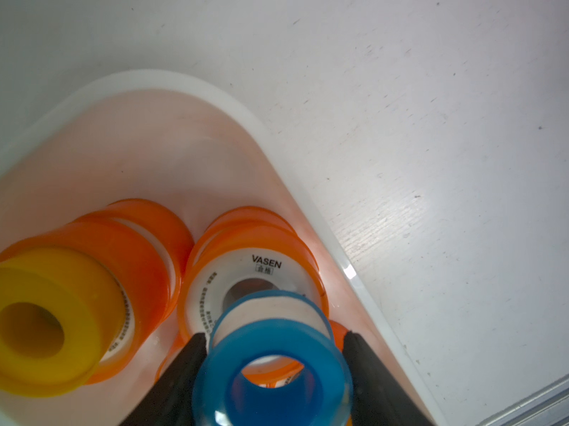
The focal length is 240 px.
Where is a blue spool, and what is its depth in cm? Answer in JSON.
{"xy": [312, 401], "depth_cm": 8.0}
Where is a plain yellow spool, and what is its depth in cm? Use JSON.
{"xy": [36, 317], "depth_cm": 10.2}
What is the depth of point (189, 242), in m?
0.148
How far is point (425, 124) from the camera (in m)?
0.150
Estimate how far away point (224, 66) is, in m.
0.137
